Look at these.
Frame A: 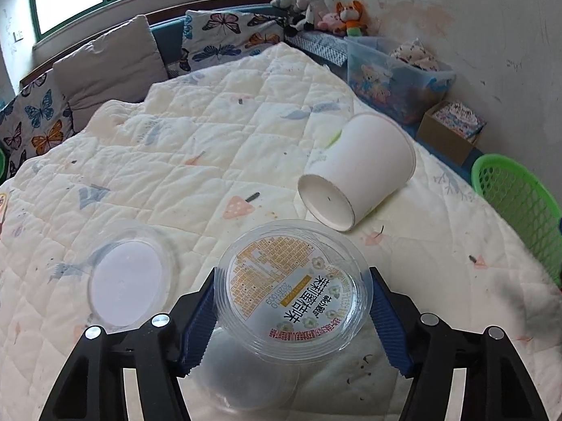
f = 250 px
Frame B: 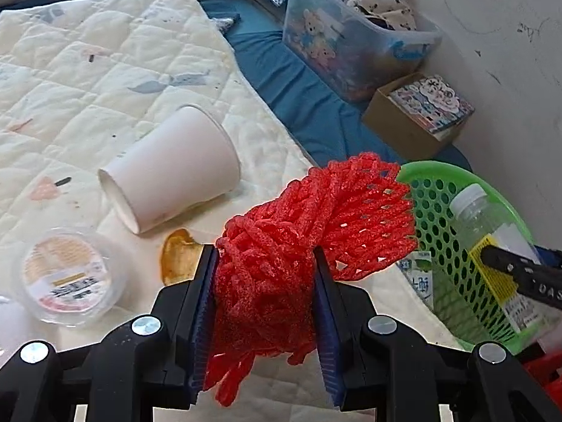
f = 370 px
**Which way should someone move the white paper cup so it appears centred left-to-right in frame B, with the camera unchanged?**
right

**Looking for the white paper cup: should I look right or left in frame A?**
right

